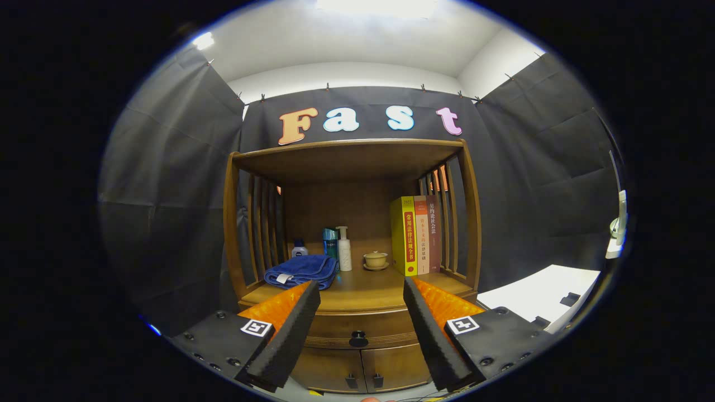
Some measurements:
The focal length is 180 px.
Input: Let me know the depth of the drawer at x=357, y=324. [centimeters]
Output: about 33 cm
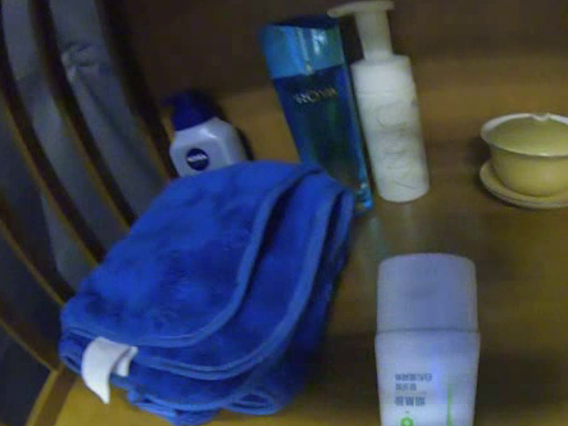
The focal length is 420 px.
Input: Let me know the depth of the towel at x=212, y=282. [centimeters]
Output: about 23 cm
